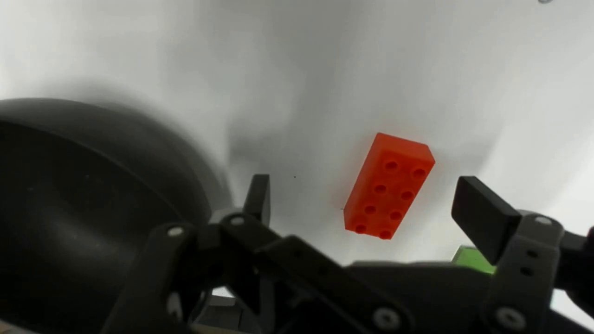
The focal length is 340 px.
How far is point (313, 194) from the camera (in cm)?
22.7
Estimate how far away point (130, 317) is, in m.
0.075
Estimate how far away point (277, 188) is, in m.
0.227
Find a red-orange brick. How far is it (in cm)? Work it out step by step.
Location: (392, 185)
Opposite edges: (367, 234), (409, 140)
Size in the image = sqrt((409 - 367)**2 + (234 - 140)**2) = 103 px
True size ~ 6.4 cm
Depth = focal length * true size / size in the image = 340 * 6.4 / 103 = 21.1 cm
